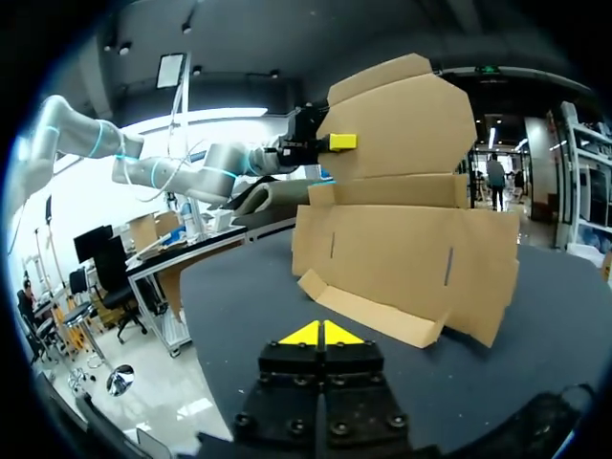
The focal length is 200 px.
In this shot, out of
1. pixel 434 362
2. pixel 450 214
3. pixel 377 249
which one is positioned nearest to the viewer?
pixel 434 362

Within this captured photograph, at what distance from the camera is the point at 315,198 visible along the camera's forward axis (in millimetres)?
336

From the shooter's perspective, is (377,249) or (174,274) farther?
(174,274)

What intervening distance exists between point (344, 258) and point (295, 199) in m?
1.934

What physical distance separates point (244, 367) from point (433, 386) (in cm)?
21.2

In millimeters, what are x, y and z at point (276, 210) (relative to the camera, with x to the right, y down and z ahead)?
(-462, -370, 2122)

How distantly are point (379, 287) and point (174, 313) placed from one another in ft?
5.554

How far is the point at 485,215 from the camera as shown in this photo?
0.153 metres

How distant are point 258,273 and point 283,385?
1.455 ft

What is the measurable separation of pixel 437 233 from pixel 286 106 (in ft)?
13.556

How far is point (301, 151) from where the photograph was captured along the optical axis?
333 millimetres

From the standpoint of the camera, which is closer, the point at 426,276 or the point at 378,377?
the point at 378,377

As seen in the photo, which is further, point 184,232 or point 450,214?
point 184,232

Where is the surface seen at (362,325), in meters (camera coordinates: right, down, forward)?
(0.059, 0.109, 0.252)

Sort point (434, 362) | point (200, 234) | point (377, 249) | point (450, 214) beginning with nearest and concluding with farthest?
point (434, 362)
point (450, 214)
point (377, 249)
point (200, 234)

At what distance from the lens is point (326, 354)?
76mm

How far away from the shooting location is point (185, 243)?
116.3cm

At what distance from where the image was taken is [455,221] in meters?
0.183

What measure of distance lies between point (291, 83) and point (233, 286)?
421.9cm

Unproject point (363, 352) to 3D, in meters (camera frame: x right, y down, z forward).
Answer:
(0.019, 0.046, 0.075)

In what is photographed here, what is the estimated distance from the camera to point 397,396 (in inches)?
5.41

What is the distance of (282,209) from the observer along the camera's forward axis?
2.164 m

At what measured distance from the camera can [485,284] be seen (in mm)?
154
